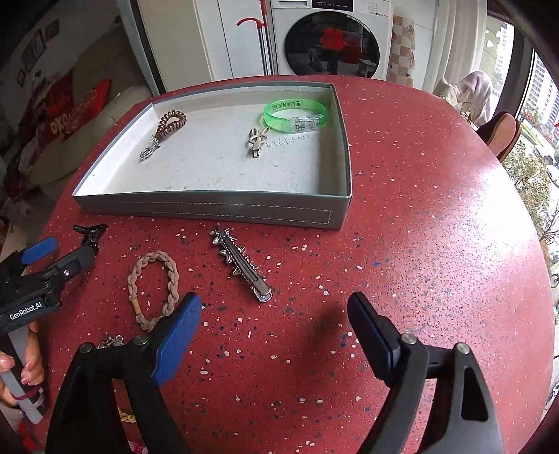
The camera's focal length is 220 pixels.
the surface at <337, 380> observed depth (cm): 10
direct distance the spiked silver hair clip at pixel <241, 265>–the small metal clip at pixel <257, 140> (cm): 14
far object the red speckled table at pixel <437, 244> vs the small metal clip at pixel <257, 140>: small metal clip
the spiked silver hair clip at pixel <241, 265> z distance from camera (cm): 14
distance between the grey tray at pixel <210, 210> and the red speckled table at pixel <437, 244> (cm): 18
